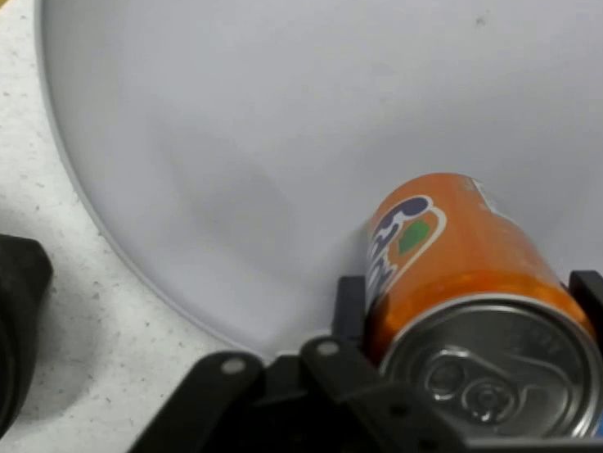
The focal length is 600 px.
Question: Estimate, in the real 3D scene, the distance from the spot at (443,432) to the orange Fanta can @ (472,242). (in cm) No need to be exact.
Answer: Somewhere around 7 centimeters.

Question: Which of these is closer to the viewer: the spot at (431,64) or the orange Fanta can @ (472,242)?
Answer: That's the orange Fanta can @ (472,242).

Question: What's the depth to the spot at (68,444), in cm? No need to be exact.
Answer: Close to 31 centimeters.

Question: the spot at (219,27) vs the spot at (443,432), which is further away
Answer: It would be the spot at (219,27).

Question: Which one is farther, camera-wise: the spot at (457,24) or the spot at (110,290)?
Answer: The spot at (110,290), I'd say.

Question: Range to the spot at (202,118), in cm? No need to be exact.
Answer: It's about 25 centimeters away.

